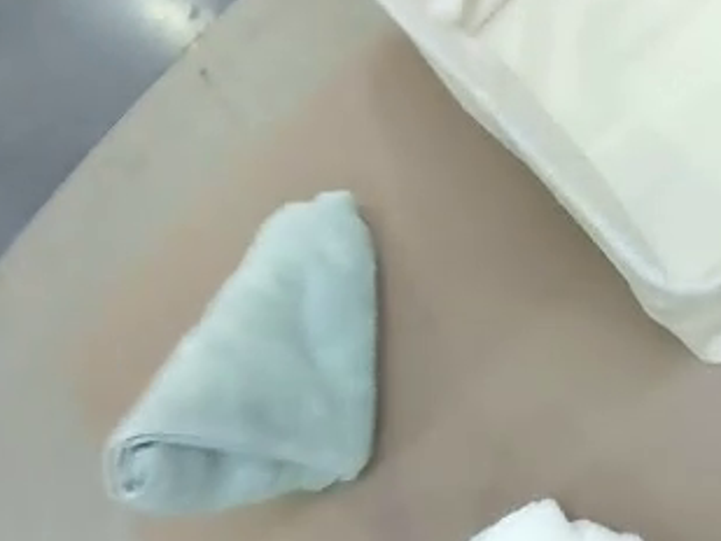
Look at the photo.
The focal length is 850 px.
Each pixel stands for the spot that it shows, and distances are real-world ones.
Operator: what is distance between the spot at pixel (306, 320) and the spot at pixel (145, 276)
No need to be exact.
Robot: The distance is about 210 millimetres.
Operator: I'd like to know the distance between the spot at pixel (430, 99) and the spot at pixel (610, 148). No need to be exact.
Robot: Roughly 129 millimetres.
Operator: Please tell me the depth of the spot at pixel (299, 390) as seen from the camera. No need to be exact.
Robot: It's about 455 millimetres away.
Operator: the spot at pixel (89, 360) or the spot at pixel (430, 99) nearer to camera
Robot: The spot at pixel (430, 99) is closest.
